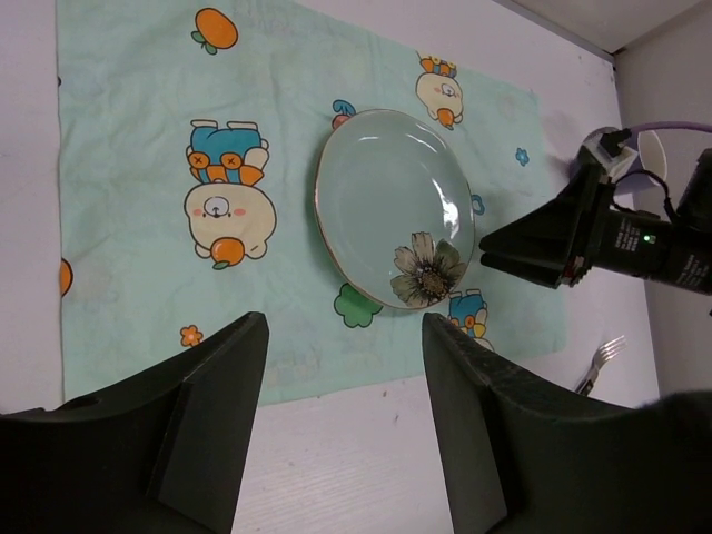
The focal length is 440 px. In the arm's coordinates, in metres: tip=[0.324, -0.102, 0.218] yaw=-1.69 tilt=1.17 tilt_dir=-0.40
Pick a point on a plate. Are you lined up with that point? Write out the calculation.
Plate: at (392, 189)
Where the gripper would land if lowered straight down: (197, 342)
Offset right in the picture ≈ 0.175 m
Offset up in the picture ≈ 0.154 m
Picture right, in the arm's axes = (cos(yaw), sin(yaw)) = (cos(-1.69), sin(-1.69)) = (-0.119, -0.993)
Picture up, in the arm's axes = (-sin(yaw), cos(yaw)) = (0.993, -0.119)
Move = offset right × picture right + offset up × picture up = 0.175 × (-0.119, -0.993) + 0.154 × (0.993, -0.119) = (0.132, -0.192) m
Target = tip + move = (0.324, -0.102) + (0.132, -0.192) = (0.456, -0.294) m
Distance to move = √(0.132² + (-0.192)²) = 0.233 m
Lined up (within 0.02 m)? 0.233 ≥ 0.02, so no
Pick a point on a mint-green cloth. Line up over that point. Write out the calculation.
Mint-green cloth: at (149, 67)
Where the gripper would land if lowered straight down: (197, 342)
Offset right in the picture ≈ -0.052 m
Offset up in the picture ≈ 0.200 m
Picture right, in the arm's axes = (cos(yaw), sin(yaw)) = (cos(-1.69), sin(-1.69)) = (-0.119, -0.993)
Picture up, in the arm's axes = (-sin(yaw), cos(yaw)) = (0.993, -0.119)
Move = offset right × picture right + offset up × picture up = -0.052 × (-0.119, -0.993) + 0.200 × (0.993, -0.119) = (0.205, 0.028) m
Target = tip + move = (0.324, -0.102) + (0.205, 0.028) = (0.529, -0.074) m
Distance to move = √(0.205² + 0.028²) = 0.207 m
Lined up already (within 0.02 m)? 0.207 ≥ 0.02, so no
